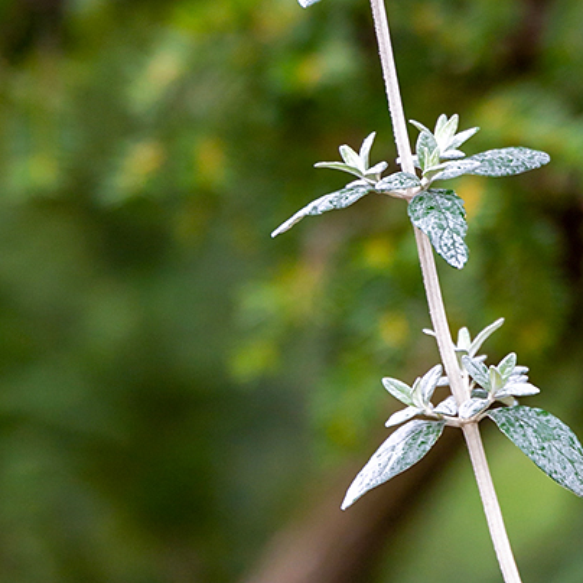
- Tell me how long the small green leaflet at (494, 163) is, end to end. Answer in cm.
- Roughly 2.3 centimeters.
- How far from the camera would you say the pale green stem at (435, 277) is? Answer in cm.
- Roughly 42.2 centimeters.
